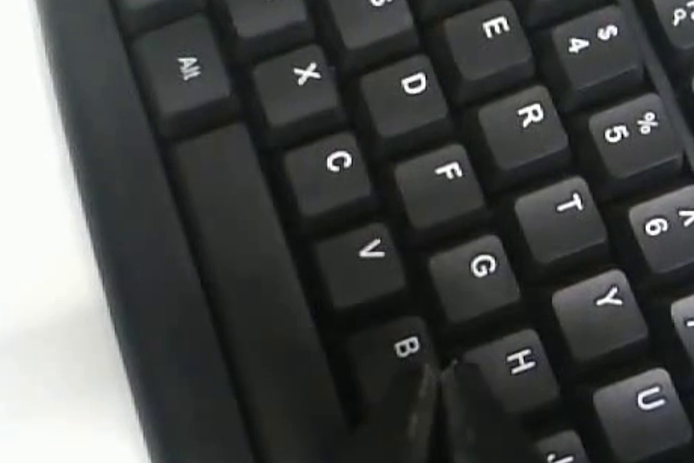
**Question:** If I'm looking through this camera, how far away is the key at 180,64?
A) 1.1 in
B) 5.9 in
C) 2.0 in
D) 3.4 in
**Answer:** B

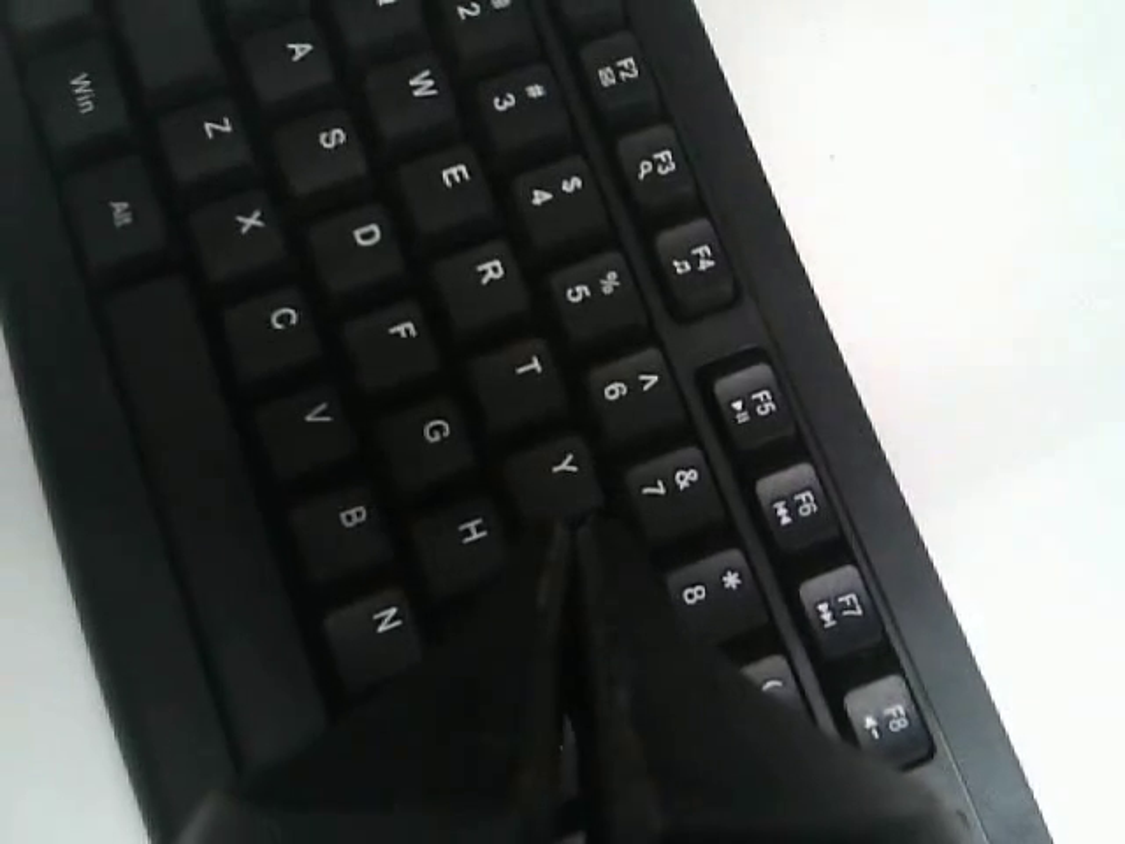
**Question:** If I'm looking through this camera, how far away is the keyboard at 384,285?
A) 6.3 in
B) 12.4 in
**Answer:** A

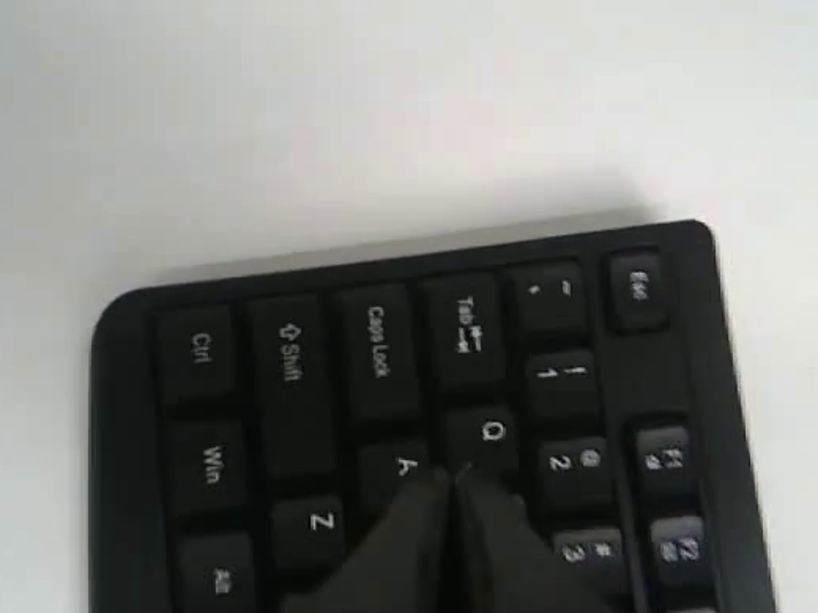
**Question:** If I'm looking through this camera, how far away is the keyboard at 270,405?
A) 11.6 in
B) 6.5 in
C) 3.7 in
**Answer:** B

